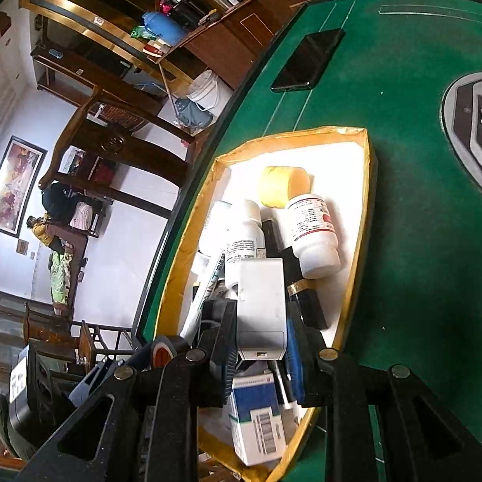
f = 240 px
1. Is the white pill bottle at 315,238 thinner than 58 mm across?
yes
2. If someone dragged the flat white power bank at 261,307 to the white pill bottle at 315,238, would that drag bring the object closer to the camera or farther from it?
farther
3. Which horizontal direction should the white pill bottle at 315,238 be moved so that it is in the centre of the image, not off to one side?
left
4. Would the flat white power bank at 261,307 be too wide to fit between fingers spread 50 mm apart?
no
